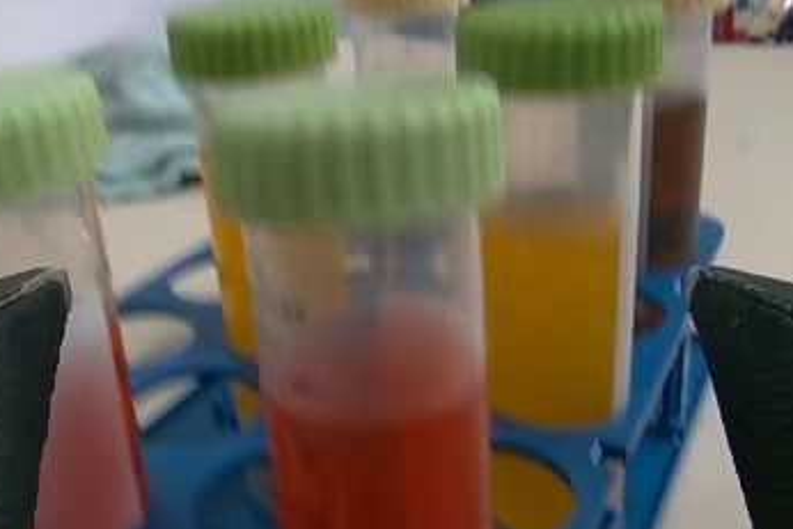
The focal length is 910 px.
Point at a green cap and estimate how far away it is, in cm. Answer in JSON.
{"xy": [399, 149], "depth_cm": 9.5}
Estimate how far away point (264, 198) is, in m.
0.099
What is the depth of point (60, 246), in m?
0.128
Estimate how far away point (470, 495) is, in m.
0.113
